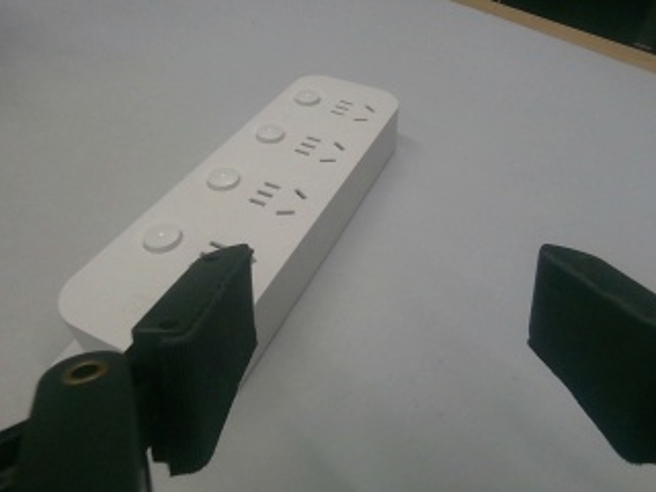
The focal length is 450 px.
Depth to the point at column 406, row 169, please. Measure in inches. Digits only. 10.6
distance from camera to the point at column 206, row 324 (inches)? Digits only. 2.8
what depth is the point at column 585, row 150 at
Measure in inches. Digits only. 11.5
